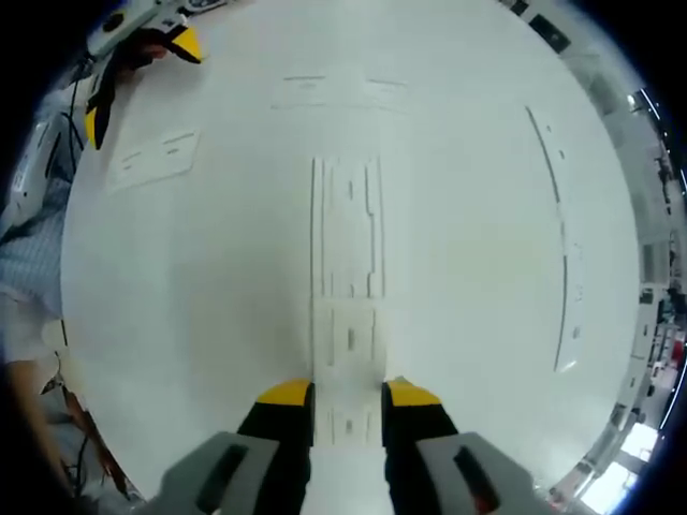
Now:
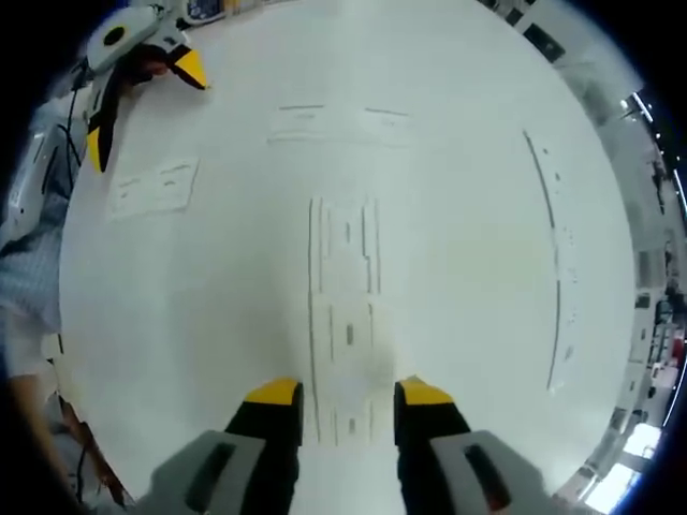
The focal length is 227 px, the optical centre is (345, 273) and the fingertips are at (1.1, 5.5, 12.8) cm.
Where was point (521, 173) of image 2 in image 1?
[522, 147]
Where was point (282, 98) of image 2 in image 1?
[284, 69]
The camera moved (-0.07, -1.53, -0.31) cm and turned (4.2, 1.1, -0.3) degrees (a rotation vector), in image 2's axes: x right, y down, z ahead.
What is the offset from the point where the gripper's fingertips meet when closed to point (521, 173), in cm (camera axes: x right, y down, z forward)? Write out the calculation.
Match in image 1: (522, 147)
Lens distortion: too large to triangulate
Estimated depth ~ 15.4 cm
Right of the camera ~ 17.0 cm
Down from the camera ~ -9.7 cm
From the fingertips = (right, down, depth) - fingertips = (17.0, -9.7, 15.4) - (1.1, 5.5, 12.8) = (15.9, -15.2, 2.6) cm
Between the fingers? no
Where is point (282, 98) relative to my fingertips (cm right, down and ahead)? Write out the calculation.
Match in image 1: (284, 69)
Lens distortion: too large to triangulate
Estimated depth ~ 13.4 cm
Right of the camera ~ -4.9 cm
Down from the camera ~ -13.9 cm
From the fingertips = (right, down, depth) - fingertips = (-4.9, -13.9, 13.4) - (1.1, 5.5, 12.8) = (-6.0, -19.4, 0.6) cm
Between the fingers? no
